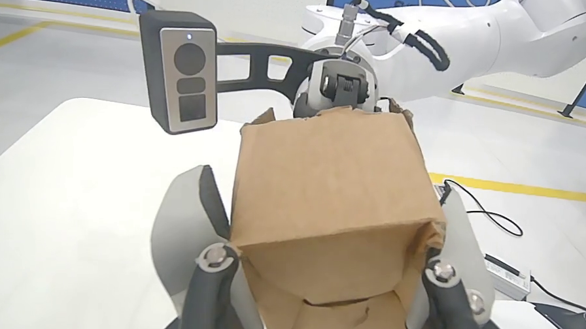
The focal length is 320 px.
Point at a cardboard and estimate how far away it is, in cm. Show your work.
Position in the image: (339, 217)
Edges: (231, 239), (444, 221)
Size in pixels = sqrt((444 - 231)**2 + (239 - 221)**2) = 214 px
Real size ~ 6.7 cm
Distance = focal length * real size / size in pixels = 320 * 6.7 / 214 = 10.0 cm
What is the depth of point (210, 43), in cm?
17.6
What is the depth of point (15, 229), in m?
0.298
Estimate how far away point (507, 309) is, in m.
0.715
